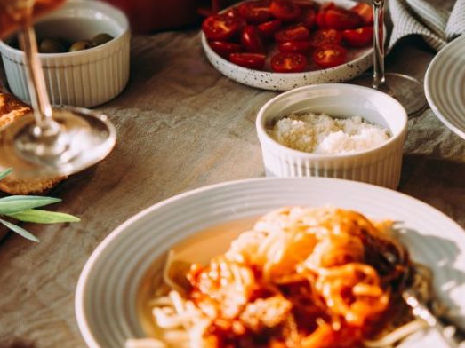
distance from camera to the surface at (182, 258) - 80.6 centimeters
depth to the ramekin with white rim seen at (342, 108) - 93.9 centimeters
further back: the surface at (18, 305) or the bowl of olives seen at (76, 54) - the bowl of olives seen at (76, 54)
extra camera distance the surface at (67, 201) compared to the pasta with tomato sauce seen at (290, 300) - 13.2 centimeters
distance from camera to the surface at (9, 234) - 86.2 centimeters
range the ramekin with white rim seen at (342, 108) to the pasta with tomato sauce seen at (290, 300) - 21.2 centimeters
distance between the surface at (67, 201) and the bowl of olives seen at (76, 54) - 13.0 centimeters
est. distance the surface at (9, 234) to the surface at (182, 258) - 13.1 centimeters
